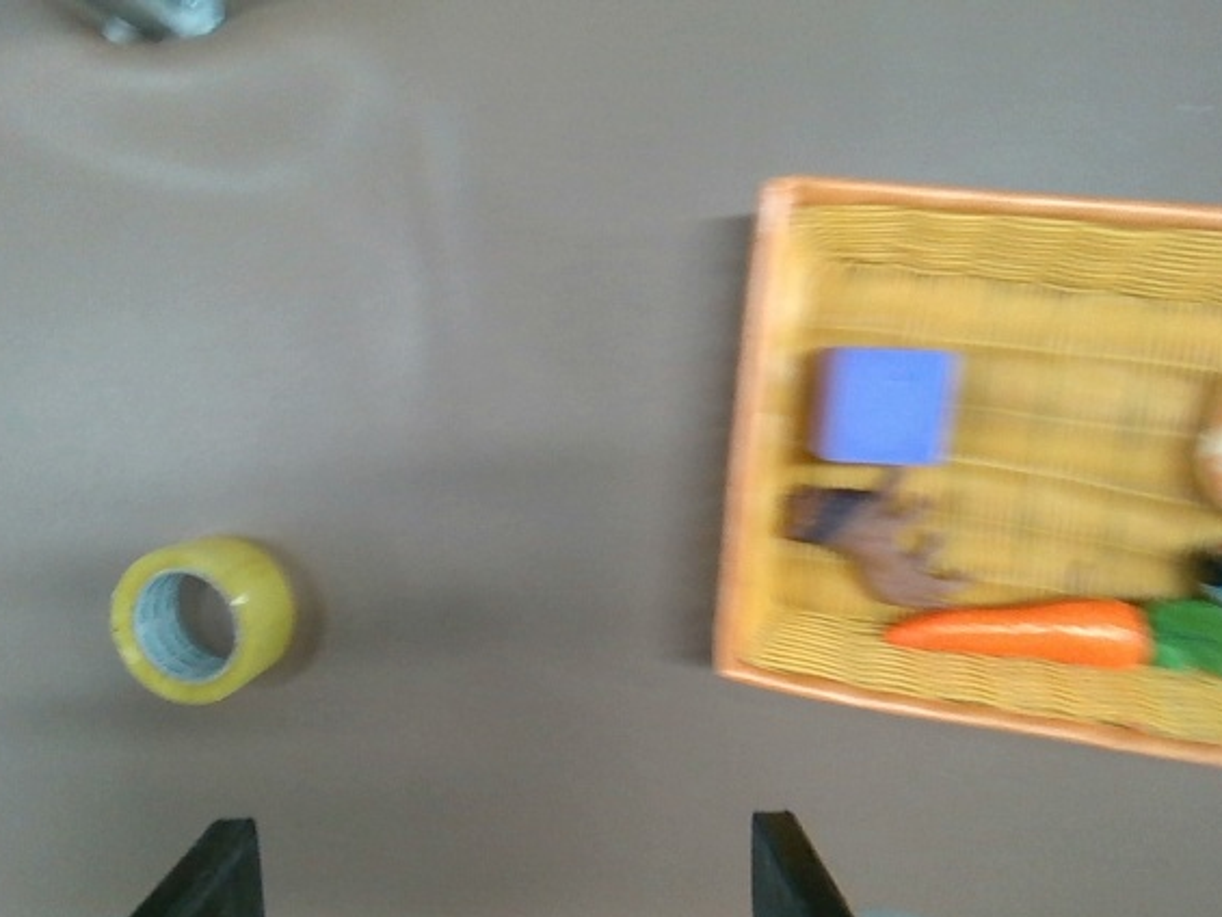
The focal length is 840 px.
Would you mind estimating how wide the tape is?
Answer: 0.116 m
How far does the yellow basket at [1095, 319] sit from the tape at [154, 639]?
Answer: 0.622 m
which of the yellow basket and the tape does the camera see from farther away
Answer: the tape
